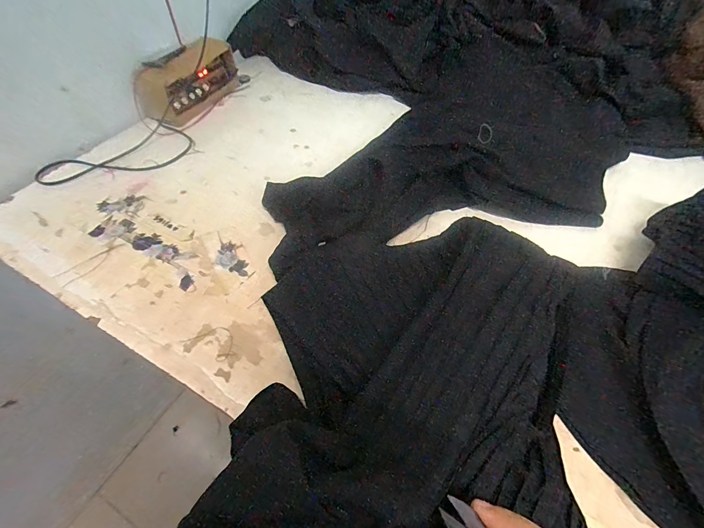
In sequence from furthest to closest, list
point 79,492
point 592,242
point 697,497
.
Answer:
point 79,492
point 592,242
point 697,497

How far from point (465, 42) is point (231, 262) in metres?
0.561

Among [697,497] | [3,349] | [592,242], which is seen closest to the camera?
[697,497]

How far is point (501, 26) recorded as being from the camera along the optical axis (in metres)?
0.621

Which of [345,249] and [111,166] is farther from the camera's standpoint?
[111,166]

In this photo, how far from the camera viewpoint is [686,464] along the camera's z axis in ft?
0.931

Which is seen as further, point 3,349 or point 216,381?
point 3,349

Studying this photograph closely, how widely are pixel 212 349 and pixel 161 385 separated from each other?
0.733 metres

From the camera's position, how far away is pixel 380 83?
670 mm

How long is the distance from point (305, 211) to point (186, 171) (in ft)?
0.808

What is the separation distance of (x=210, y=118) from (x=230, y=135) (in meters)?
0.077

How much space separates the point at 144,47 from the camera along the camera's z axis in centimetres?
67.5

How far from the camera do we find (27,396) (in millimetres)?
665

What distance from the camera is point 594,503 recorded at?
281mm

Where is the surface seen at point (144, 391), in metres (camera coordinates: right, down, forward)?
(-0.557, 0.343, 0.910)

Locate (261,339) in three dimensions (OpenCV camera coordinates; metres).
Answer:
(-0.099, 0.083, 0.371)

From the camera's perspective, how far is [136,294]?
411mm

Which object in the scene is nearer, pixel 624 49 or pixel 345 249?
pixel 345 249

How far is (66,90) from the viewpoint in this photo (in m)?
0.525

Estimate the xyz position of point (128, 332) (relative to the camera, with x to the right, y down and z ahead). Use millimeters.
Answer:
(-250, 77, 380)

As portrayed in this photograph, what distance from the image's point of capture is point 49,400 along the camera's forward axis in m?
0.706

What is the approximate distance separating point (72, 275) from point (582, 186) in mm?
686

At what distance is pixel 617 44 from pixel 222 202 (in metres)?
0.722
